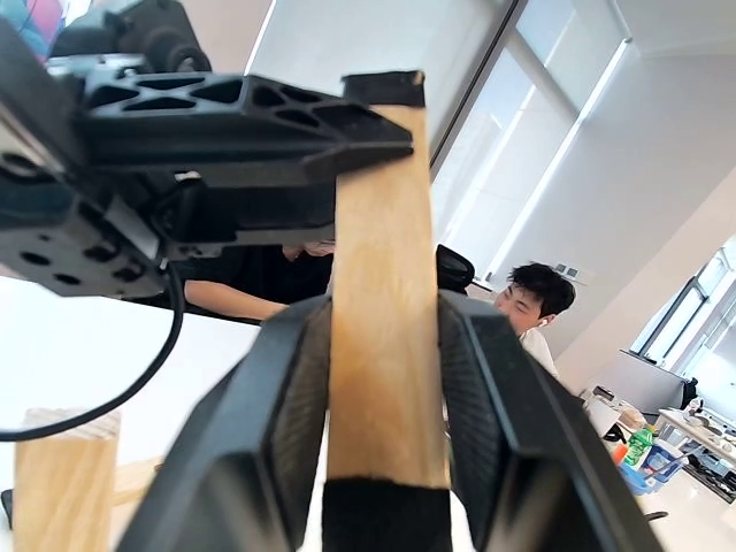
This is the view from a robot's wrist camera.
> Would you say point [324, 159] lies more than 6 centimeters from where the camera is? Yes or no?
Yes
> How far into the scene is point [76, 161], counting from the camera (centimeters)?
About 10.5 centimeters
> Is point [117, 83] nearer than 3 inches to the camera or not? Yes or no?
No
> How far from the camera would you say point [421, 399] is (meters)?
About 0.085 meters
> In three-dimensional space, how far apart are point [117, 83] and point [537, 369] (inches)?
About 5.8 inches
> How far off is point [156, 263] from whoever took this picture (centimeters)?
About 14.5 centimeters
